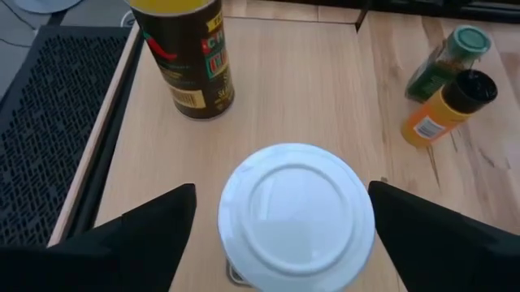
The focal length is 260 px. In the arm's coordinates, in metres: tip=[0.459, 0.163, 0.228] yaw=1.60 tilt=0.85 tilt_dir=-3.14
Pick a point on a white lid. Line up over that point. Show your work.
White lid: at (297, 215)
Going straight down, the gripper lands at: (286, 194)
Offset right in the picture ≈ 0.000 m
Offset up in the picture ≈ -0.017 m
Picture right, in the arm's axes = (cos(yaw), sin(yaw)) = (cos(1.60), sin(1.60)) = (-0.029, 1.000)
Picture up, in the arm's axes = (-sin(yaw), cos(yaw)) = (-1.000, -0.029)
Move = offset right × picture right + offset up × picture up = 0.000 × (-0.029, 1.000) + (-0.017) × (-1.000, -0.029) = (0.017, 0.000) m
Goal = tip + move = (0.459, 0.163) + (0.017, 0.000) = (0.476, 0.163) m
Distance to move = √(0.017² + 0.000²) = 0.017 m
Lined up before the move (within 0.02 m)? 0.017 < 0.02, so yes
